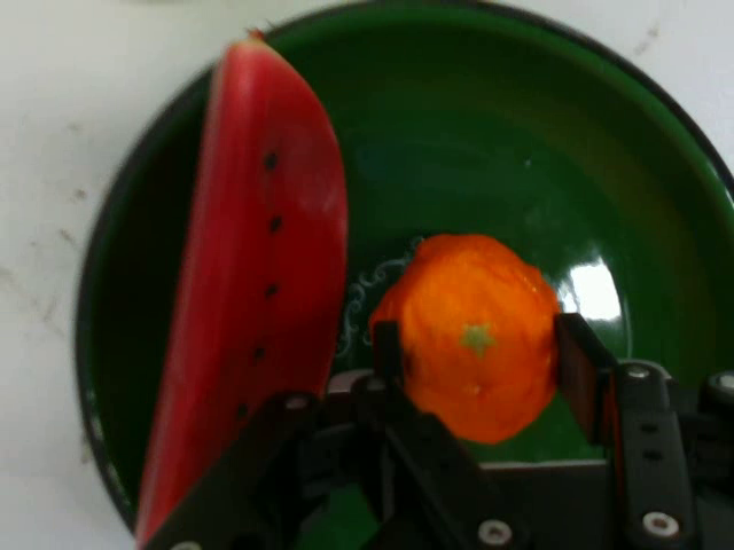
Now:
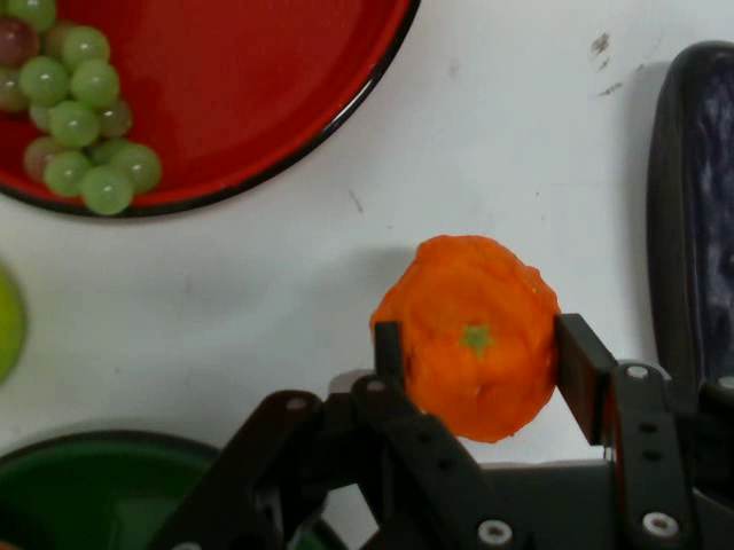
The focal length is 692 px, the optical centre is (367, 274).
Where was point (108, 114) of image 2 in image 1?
out of view
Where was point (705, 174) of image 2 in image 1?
out of view
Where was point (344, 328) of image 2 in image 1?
out of view
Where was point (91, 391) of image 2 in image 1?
out of view
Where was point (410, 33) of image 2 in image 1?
out of view
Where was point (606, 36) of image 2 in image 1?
out of view
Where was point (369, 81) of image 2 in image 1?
out of view
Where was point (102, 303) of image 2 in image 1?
out of view
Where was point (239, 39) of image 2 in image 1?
out of view
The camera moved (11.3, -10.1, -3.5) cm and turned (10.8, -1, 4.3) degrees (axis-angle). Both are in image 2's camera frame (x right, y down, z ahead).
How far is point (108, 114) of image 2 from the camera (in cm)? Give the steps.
In image 1: out of view, so can't triangulate
Depth ≈ 27.2 cm
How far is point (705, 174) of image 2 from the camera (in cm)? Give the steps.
In image 1: out of view, so can't triangulate
Depth ≈ 23.8 cm
